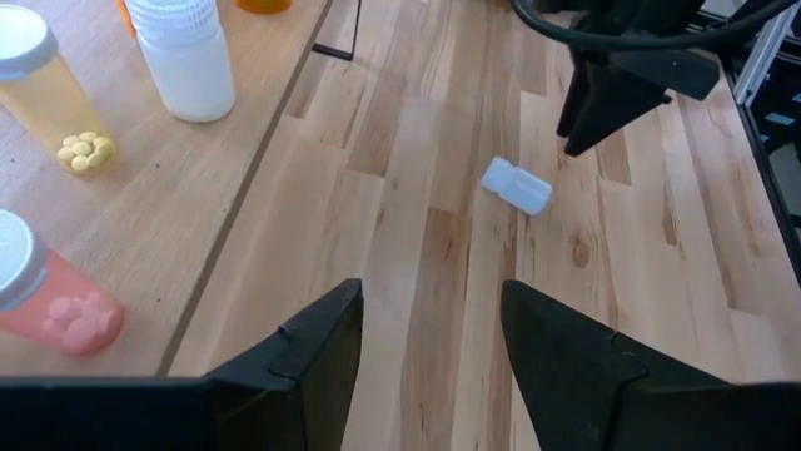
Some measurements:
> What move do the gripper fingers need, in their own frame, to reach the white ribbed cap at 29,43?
left by 12.8 cm, up by 6.7 cm and forward by 4.3 cm
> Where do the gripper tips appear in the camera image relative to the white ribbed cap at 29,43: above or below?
below
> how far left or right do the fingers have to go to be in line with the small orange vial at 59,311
left by 11.2 cm
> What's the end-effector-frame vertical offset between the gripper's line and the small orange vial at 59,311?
down by 0.8 cm
